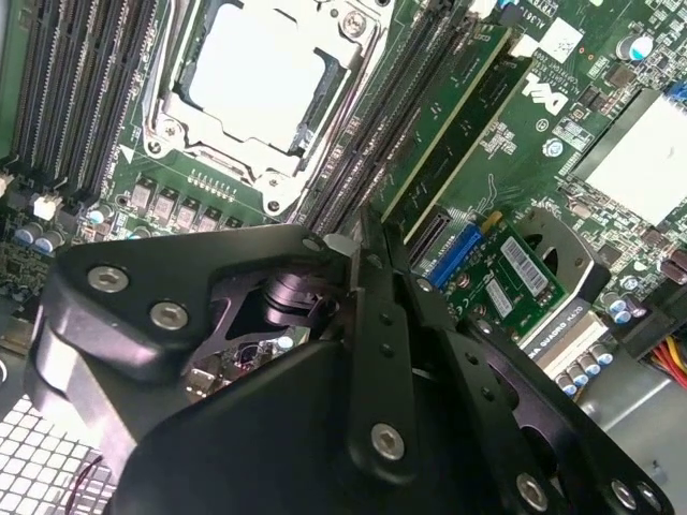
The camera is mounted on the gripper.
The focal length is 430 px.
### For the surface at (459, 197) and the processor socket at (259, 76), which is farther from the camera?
the surface at (459, 197)

